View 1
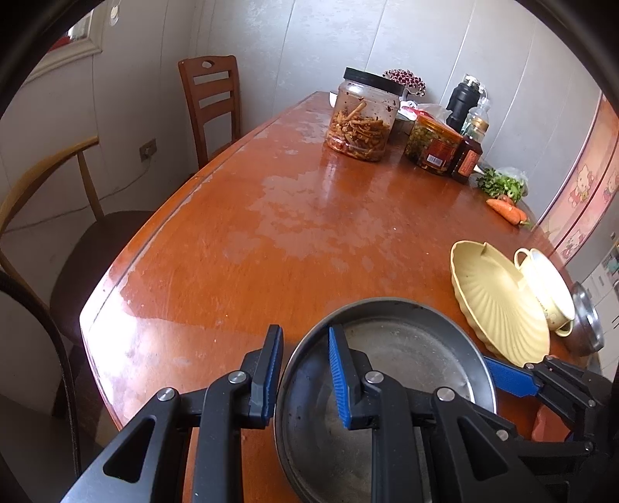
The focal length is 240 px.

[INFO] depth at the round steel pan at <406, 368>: 13.1 cm
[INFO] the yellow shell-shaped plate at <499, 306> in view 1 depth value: 18.2 cm
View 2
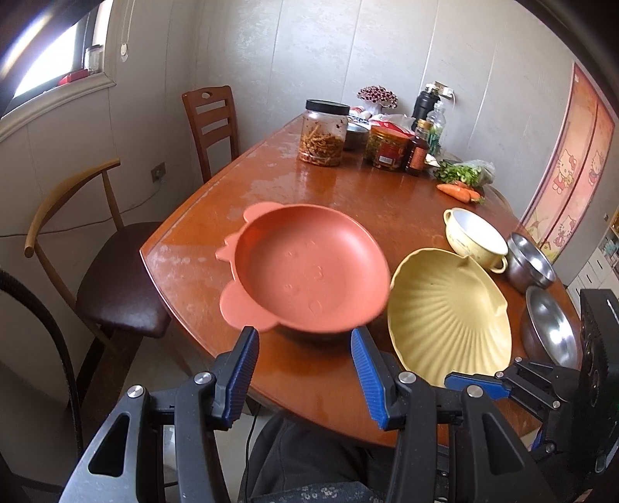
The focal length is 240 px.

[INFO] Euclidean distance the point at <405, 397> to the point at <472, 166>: 80.0 cm
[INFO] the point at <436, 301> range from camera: 21.2 cm
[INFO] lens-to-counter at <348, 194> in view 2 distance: 39.3 cm
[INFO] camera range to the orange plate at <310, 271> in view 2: 22.2 cm
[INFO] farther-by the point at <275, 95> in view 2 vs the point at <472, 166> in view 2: 46.4 cm
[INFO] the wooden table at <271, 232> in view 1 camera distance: 18.9 cm
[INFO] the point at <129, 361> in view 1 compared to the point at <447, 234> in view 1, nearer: the point at <129, 361> in view 1
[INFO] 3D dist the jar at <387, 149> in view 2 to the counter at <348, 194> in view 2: 21.6 cm
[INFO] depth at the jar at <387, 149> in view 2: 48.8 cm
